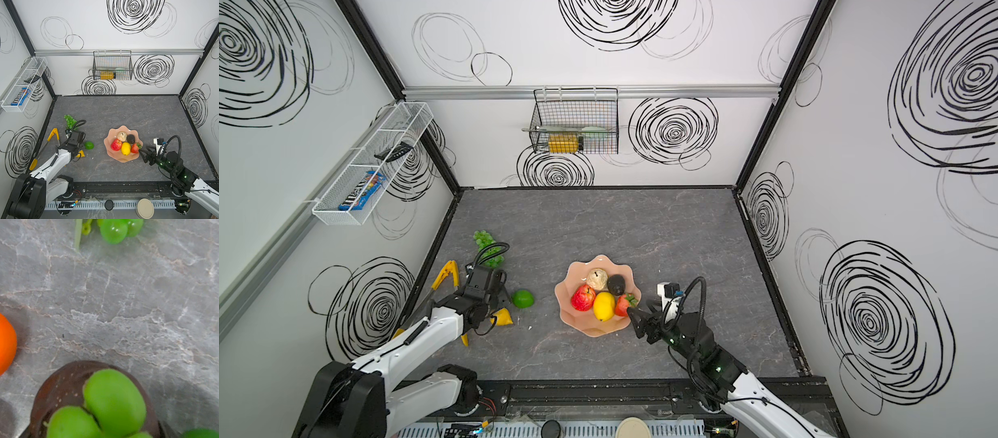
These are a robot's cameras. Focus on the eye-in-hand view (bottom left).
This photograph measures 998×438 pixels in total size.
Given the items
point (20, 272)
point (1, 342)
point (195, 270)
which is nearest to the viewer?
point (1, 342)

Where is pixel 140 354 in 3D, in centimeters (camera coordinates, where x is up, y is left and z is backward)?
(-1.8, -2.2, -14.4)

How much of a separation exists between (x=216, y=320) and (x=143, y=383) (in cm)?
7.4

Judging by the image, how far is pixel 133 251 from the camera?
15.1 cm

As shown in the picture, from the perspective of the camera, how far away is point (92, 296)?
14.2 cm

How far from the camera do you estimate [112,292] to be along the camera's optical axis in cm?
14.5

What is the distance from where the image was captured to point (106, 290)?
144 millimetres

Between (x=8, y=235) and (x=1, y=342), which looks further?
(x=8, y=235)

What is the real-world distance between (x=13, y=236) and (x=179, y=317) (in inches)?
5.45

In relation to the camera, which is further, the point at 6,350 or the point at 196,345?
the point at 196,345

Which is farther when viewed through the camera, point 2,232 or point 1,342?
point 2,232

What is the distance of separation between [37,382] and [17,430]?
31 mm

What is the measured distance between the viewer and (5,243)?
135 mm

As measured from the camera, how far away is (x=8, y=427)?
0.125 m

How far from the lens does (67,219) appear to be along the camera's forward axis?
14.5cm

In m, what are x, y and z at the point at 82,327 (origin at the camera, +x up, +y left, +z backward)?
(0.001, 0.020, -0.139)

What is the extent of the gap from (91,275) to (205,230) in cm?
10.3

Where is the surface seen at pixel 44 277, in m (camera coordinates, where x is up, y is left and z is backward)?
(0.035, 0.048, -0.138)

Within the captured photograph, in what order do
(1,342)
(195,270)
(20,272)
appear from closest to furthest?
(1,342), (20,272), (195,270)

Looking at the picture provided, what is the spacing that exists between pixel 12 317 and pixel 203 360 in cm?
14.4

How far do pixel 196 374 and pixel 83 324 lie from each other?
0.091 metres

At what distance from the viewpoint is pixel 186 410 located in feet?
0.478

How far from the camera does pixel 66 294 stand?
0.139m
